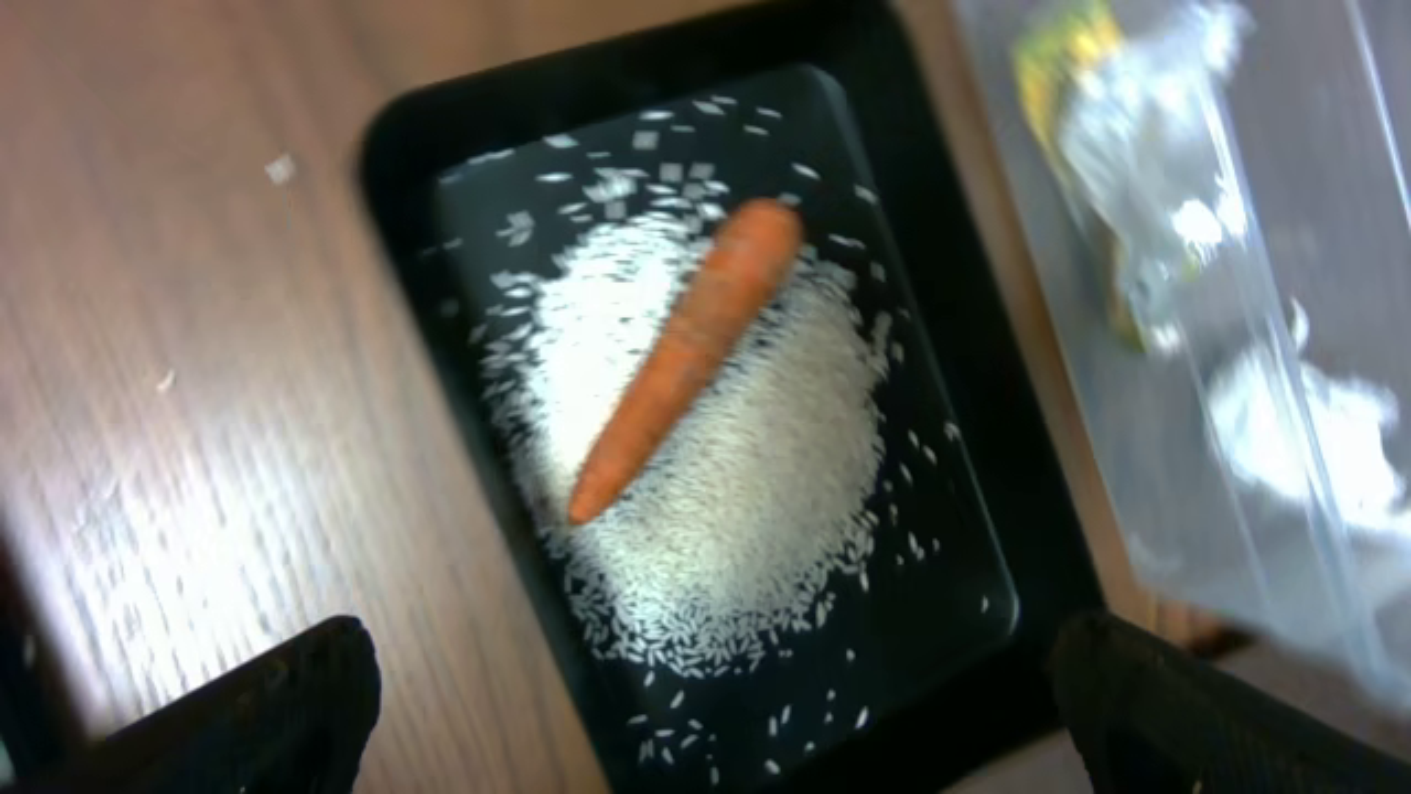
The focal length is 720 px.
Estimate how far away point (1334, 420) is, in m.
0.272
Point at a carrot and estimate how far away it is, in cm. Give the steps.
Pixel: (746, 263)
Opposite edges: (600, 512), (781, 204)
Size in the image = √((781 − 600)² + (512 − 204)²) = 357 px
Actual size ≈ 12.1 cm
Depth = focal length × actual size ÷ size in the image = 720 × 12.1 ÷ 357 = 24.4 cm
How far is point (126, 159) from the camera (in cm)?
21.7
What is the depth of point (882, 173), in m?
0.274
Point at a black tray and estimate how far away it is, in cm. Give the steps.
Pixel: (810, 58)
Opposite edges: (492, 506), (1004, 321)
Size in the image = √((1004 − 492)² + (506 − 321)²) = 544 px
Actual size ≈ 19.1 cm
Depth = focal length × actual size ÷ size in the image = 720 × 19.1 ÷ 544 = 25.3 cm
